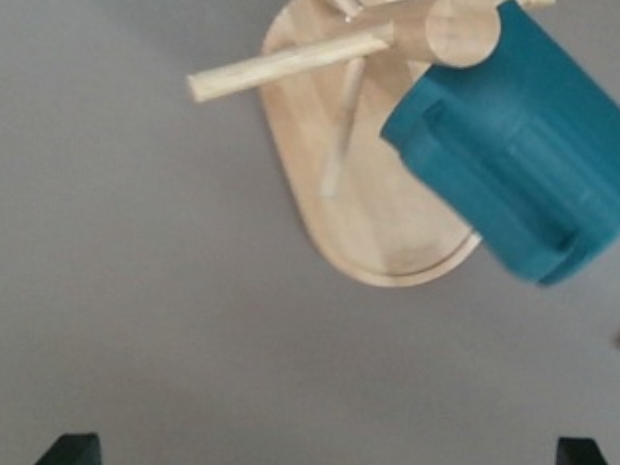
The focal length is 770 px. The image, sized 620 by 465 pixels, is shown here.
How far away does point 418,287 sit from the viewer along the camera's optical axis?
565 mm

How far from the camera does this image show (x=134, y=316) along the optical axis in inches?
21.54

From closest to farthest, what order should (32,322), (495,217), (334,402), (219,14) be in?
1. (495,217)
2. (219,14)
3. (32,322)
4. (334,402)

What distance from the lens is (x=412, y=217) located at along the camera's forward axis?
541mm

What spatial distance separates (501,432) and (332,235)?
0.704ft

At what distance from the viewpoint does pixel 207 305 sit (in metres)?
0.551

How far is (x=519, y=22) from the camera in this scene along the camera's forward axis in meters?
0.289

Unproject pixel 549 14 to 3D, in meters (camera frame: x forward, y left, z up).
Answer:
(0.525, -0.169, 0.154)

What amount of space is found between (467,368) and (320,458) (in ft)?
0.425

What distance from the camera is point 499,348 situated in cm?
58.4

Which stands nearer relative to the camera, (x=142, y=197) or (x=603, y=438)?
(x=142, y=197)

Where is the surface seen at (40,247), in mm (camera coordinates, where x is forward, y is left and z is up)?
(528, 178, -9)

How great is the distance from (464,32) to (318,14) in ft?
0.925

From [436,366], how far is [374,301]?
0.239ft

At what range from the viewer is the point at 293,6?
49.8 cm

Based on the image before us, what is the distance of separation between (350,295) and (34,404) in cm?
23.1

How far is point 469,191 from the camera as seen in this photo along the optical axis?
28.3cm

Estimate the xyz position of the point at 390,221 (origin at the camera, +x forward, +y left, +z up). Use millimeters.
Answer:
(540, -57, 8)

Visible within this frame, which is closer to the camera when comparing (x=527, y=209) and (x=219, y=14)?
(x=527, y=209)

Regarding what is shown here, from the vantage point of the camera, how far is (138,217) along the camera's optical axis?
0.530 meters

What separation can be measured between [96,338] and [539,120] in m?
0.370

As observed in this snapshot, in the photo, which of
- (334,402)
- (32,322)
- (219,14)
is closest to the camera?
(219,14)
